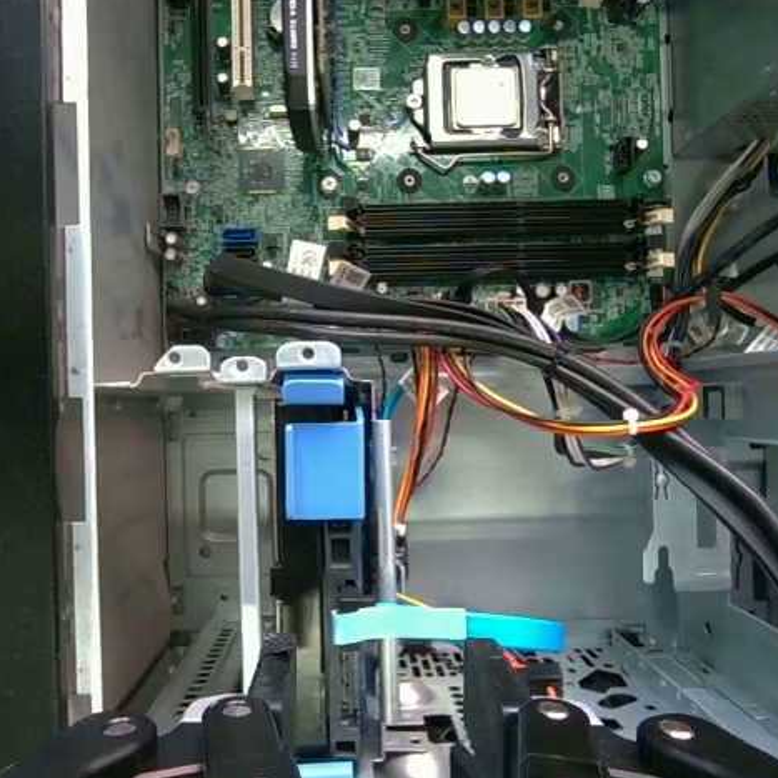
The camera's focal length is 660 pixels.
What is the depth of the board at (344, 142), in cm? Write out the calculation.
Real size: about 24.5 cm
Edge pixels: (163, 146), (663, 136)
Size in pixels = sqrt((663 - 163)^2 + (146 - 136)^2) = 500 px
Depth = focal length * real size / size in pixels = 660 * 24.5 / 500 = 32.3 cm
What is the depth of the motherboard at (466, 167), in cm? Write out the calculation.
Real size: about 24.6 cm
Edge pixels: (162, 167), (663, 167)
Size in pixels = 663 - 162 = 501 px
Depth = focal length * real size / size in pixels = 660 * 24.6 / 501 = 32.4 cm
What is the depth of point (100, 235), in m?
0.243
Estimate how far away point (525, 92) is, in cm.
31.7
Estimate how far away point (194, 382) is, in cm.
20.8
